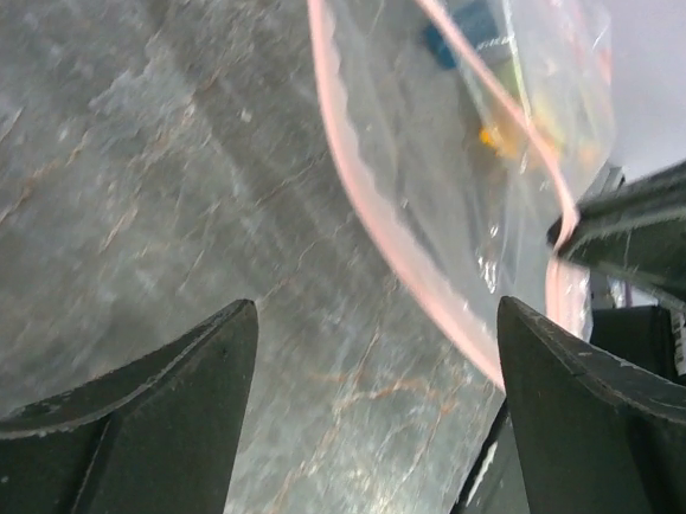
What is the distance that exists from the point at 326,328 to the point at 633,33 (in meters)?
0.52

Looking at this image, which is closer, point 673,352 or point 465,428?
point 465,428

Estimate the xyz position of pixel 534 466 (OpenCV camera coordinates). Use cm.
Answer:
(4.2, 4.6, 11.0)

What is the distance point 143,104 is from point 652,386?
6.93 inches

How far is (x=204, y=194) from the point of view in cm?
19.6

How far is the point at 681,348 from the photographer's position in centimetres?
33.2

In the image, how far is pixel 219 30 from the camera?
0.21 m

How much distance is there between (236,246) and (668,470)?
16.7cm

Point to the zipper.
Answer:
[393,246]

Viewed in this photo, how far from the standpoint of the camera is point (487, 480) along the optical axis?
297 millimetres

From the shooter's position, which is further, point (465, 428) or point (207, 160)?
point (465, 428)

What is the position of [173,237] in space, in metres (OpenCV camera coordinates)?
(-0.059, -0.007, 0.185)

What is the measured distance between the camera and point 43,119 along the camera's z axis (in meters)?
0.16

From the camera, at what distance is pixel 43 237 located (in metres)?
0.16

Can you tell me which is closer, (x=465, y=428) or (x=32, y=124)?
(x=32, y=124)

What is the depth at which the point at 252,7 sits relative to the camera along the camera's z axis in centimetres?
22.8

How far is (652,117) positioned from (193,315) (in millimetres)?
584

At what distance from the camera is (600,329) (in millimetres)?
387
